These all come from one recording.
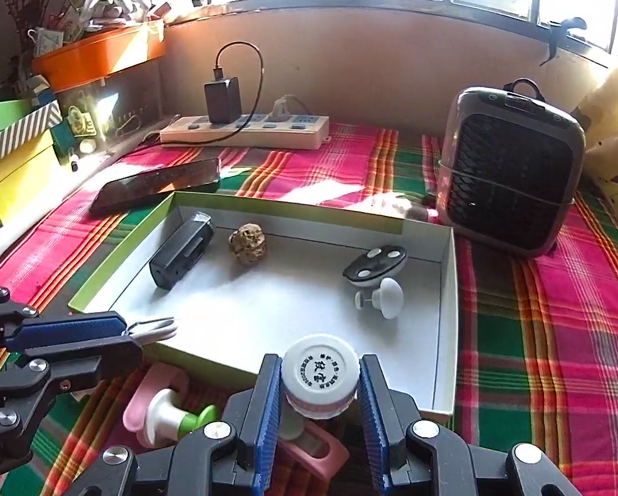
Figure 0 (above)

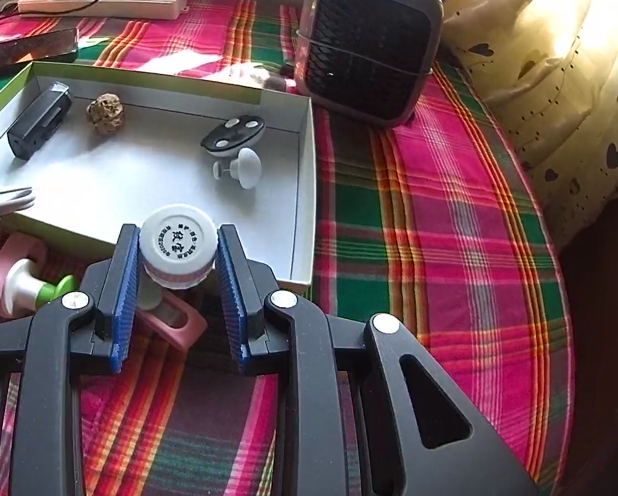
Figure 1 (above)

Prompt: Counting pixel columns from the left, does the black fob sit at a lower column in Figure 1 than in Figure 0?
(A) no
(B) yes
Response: B

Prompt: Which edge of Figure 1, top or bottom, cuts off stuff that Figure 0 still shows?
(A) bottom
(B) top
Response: B

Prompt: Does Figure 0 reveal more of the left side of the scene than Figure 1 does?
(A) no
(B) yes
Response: B

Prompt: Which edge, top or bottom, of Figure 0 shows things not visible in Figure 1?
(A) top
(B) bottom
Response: A

